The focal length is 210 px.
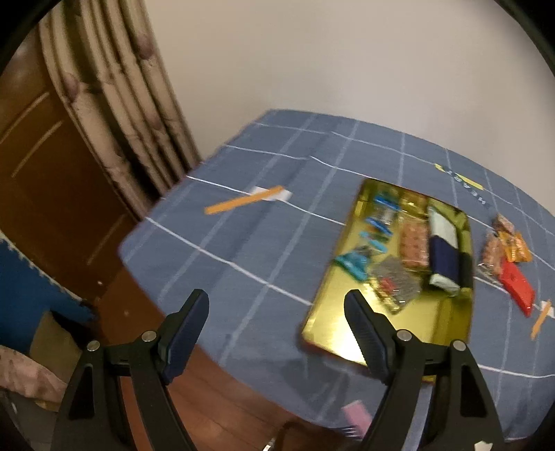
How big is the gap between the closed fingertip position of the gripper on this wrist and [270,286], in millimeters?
147

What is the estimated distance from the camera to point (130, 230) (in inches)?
40.53

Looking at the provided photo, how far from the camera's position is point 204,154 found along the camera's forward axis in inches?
41.00

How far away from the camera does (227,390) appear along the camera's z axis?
62.2 cm

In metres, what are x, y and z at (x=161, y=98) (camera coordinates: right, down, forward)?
(-0.529, -0.639, 0.729)

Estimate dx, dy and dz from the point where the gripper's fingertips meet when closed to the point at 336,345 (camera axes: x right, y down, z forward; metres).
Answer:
(0.071, 0.092, 0.088)

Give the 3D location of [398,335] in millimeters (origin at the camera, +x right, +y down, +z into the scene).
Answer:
(49, 40, 69)

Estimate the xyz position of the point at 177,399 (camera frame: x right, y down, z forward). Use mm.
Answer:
(-398, 653, 601)

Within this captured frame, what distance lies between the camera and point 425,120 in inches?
15.86

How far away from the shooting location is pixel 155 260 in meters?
0.328

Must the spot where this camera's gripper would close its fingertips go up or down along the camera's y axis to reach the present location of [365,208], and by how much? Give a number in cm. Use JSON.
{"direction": "up", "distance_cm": 7.8}

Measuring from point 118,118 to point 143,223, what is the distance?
2.077 feet

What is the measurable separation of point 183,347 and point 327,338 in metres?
0.193

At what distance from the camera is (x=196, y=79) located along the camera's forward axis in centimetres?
66.0

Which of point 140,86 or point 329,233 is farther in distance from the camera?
point 140,86

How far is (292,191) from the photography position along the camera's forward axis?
1.211 ft

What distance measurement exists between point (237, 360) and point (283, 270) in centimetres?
13.3

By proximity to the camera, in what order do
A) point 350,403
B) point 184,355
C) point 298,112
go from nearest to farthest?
1. point 184,355
2. point 350,403
3. point 298,112

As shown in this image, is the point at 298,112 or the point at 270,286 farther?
the point at 298,112

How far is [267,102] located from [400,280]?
2.222 feet

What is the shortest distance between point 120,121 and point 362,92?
90.4 cm

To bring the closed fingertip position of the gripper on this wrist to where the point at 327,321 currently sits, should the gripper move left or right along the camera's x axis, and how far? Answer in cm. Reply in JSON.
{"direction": "right", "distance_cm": 6.2}

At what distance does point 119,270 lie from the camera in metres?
1.028

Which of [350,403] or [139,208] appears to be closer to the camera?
[350,403]

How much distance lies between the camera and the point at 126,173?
757mm

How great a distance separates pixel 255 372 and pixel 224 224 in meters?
0.236

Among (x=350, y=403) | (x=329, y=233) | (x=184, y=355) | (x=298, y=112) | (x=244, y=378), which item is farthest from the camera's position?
(x=298, y=112)
